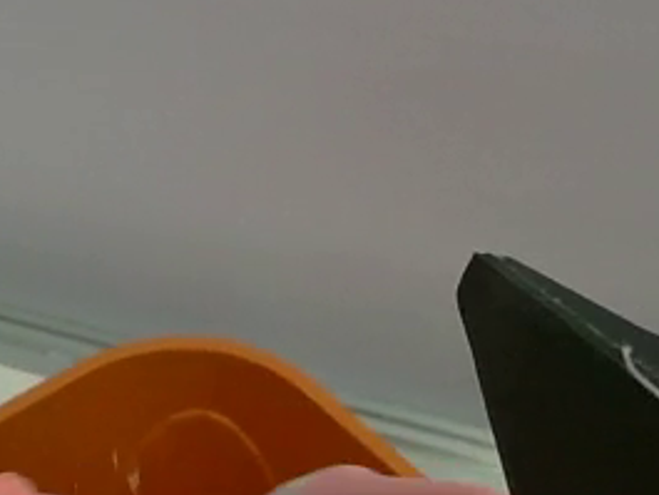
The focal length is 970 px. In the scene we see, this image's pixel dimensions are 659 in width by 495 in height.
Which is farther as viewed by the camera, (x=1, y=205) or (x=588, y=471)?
(x=1, y=205)

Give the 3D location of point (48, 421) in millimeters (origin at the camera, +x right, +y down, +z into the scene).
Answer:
(-121, 75, 412)

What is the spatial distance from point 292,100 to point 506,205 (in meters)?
0.132

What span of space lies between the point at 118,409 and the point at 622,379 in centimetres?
35.9

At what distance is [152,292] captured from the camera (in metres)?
0.670

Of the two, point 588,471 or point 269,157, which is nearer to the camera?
point 588,471

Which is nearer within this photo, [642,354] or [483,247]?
[642,354]

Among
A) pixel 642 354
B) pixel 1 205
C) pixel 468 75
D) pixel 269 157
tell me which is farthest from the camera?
pixel 1 205

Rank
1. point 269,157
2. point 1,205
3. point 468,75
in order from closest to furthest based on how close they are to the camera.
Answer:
1. point 468,75
2. point 269,157
3. point 1,205

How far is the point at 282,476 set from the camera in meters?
0.451

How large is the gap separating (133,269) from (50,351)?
3.24 inches

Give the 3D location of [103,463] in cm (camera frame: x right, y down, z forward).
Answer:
(-10.5, 10.0, 45.0)

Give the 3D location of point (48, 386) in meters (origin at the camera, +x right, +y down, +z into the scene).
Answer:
(-0.119, 0.059, 0.406)

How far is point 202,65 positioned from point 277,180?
0.276ft

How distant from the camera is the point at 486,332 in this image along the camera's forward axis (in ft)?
0.488

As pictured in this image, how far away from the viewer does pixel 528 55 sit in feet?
1.620

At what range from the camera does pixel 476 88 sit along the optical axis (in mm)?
511

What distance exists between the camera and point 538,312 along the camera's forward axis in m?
0.128

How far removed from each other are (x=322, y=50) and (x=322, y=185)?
90 millimetres

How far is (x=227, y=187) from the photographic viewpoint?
0.595 m

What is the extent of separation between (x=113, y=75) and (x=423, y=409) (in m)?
0.295

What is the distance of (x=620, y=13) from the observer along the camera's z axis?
0.468m

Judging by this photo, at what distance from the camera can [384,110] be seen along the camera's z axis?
53.3 cm
